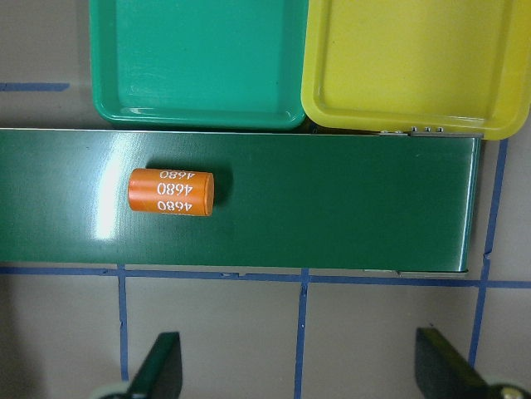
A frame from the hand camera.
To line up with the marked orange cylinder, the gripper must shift left.
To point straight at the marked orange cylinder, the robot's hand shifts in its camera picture up.
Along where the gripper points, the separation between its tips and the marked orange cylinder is 23.8cm.
